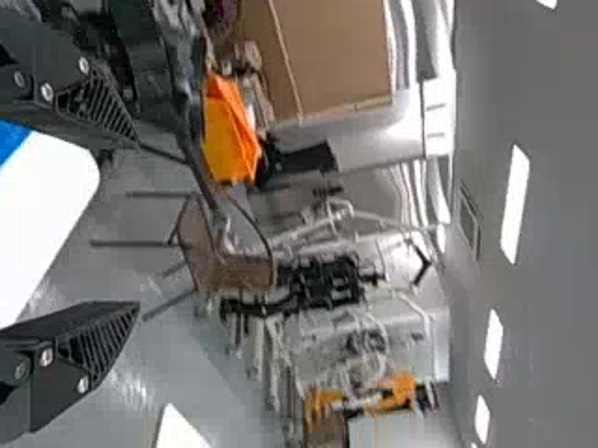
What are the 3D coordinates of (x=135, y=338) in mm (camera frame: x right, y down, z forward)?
(-881, 618, 2123)

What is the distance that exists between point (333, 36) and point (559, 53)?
1.583m

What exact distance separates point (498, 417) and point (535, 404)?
5.576 ft

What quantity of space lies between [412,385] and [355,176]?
3078 millimetres

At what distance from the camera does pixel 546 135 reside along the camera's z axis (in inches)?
122.83

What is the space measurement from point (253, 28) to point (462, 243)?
4065 millimetres

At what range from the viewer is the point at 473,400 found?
7008 mm

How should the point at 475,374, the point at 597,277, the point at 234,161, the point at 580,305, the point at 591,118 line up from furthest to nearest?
the point at 475,374 → the point at 580,305 → the point at 597,277 → the point at 591,118 → the point at 234,161

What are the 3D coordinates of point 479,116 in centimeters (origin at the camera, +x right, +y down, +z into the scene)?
(184.9, -111.2, 429.3)

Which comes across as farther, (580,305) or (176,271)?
(580,305)

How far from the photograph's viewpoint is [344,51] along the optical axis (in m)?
3.379

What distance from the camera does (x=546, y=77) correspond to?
2.932 metres

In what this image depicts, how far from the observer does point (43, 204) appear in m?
0.629

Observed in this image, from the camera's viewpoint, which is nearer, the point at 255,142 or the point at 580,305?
the point at 255,142

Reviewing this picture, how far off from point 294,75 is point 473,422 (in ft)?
22.833

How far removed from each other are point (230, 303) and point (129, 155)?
1.544m

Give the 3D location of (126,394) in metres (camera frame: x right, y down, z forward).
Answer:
(-0.864, 0.854, 1.964)

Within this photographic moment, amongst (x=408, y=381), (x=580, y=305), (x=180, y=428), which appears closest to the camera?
(x=180, y=428)

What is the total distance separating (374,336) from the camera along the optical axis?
13.302ft

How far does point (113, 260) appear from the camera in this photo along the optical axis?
2.062 meters

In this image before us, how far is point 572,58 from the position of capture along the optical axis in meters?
2.611

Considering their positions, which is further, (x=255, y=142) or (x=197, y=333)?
(x=197, y=333)

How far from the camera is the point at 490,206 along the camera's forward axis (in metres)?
4.508
